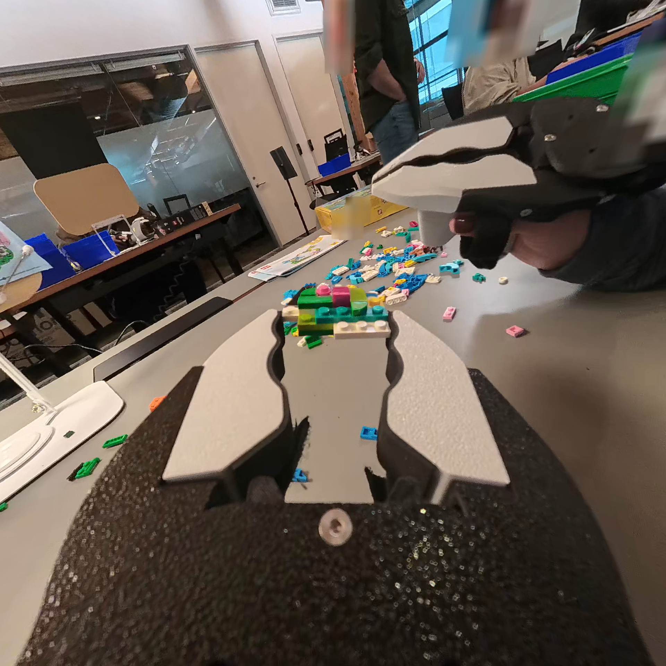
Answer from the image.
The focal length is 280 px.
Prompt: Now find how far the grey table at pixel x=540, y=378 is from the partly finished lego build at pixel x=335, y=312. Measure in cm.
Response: about 14.9 cm

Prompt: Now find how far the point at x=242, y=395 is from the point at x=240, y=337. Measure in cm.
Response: about 3.1 cm

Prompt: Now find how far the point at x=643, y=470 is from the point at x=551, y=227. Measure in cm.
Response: about 15.3 cm

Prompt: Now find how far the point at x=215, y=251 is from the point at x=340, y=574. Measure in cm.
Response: about 435.5 cm

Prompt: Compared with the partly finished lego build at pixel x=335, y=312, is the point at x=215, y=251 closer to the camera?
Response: no

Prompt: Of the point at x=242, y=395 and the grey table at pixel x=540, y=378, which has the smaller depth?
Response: the point at x=242, y=395

